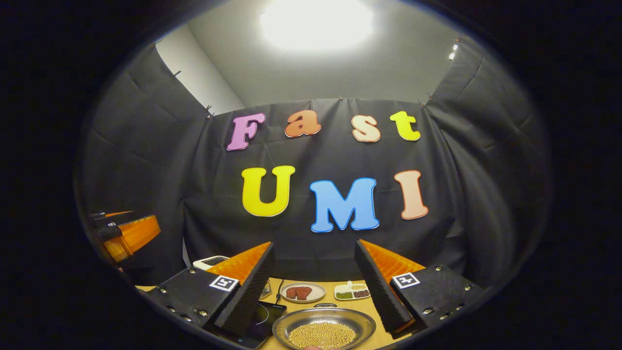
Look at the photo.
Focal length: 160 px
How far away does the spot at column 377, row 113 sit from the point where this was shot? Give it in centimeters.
100.4 cm
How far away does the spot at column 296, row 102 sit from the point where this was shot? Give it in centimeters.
111.7 cm
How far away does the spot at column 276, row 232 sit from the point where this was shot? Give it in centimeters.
76.5 cm
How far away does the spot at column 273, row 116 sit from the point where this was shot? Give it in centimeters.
107.0 cm
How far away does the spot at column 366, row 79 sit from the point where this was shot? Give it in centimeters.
200.6 cm
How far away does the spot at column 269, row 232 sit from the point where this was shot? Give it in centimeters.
76.6 cm
